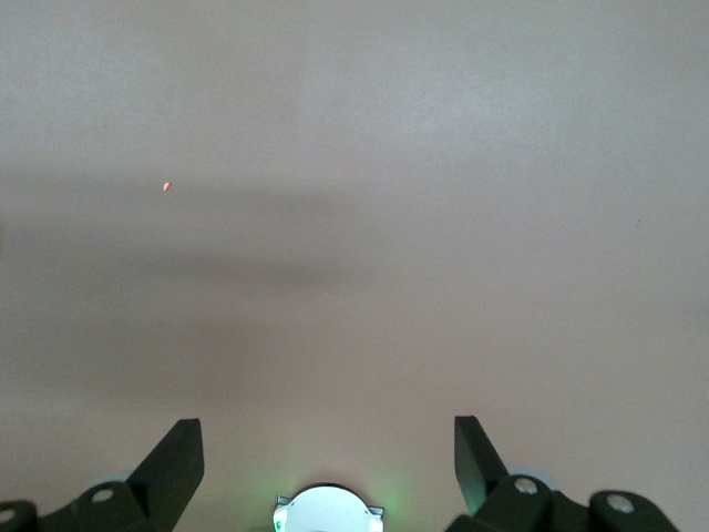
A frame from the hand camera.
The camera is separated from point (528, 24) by 0.51 meters.
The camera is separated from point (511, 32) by 0.52 meters.
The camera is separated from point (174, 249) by 0.62 meters.
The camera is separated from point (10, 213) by 0.61 meters.
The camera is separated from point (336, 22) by 0.52 meters.
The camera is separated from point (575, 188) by 0.57 meters.
